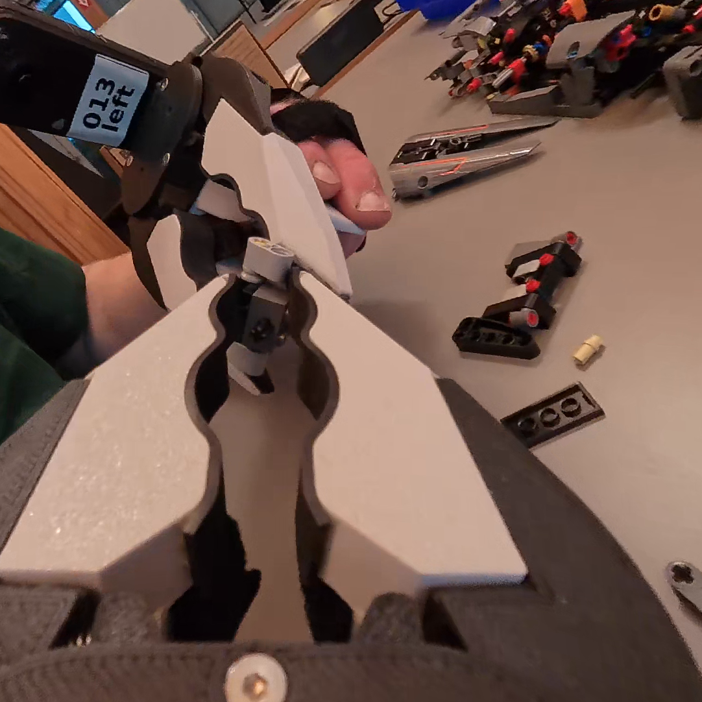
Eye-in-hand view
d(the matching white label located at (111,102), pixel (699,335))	0.25 metres
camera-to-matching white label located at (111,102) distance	0.22 metres
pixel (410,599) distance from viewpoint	0.07 metres
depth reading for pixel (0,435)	0.28 metres
